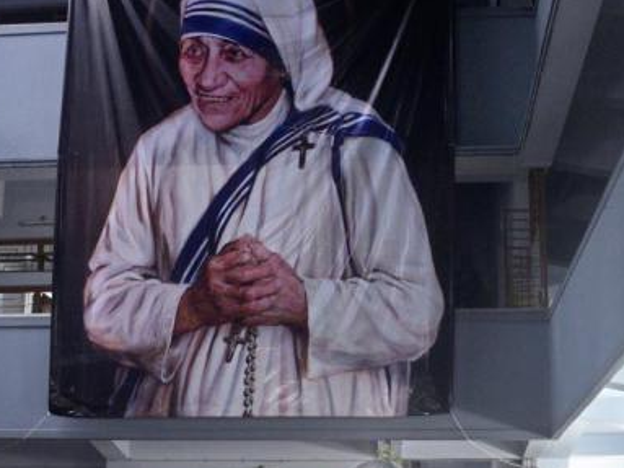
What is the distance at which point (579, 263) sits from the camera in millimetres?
10365

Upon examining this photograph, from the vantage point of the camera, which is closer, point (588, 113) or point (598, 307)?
point (598, 307)

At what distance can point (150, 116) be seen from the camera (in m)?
13.9

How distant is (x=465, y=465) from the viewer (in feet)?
71.4

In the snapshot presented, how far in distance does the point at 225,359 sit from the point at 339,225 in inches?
65.5

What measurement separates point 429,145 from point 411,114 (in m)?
0.36

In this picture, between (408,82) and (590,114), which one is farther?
(590,114)

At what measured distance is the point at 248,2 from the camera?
14.0 metres

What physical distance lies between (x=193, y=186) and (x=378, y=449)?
437 centimetres

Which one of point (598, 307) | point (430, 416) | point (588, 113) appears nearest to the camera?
point (598, 307)

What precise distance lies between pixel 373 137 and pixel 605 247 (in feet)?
15.8

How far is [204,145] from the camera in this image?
45.1ft

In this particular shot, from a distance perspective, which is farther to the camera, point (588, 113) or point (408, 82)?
point (588, 113)

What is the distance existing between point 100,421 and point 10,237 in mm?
4777

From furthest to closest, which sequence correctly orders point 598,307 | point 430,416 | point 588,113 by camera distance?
1. point 588,113
2. point 430,416
3. point 598,307

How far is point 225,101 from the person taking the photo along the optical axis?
1379 centimetres

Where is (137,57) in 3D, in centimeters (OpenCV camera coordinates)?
(-173, -175, 1402)

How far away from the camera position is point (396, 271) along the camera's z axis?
13.1 metres

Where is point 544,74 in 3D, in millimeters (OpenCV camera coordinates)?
(2071, -1417, 12550)

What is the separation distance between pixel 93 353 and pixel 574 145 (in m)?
6.90

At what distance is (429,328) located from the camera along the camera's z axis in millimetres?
12973

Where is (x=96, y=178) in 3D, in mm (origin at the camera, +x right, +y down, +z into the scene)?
(-2091, -537, 13650)

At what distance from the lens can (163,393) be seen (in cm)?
1322
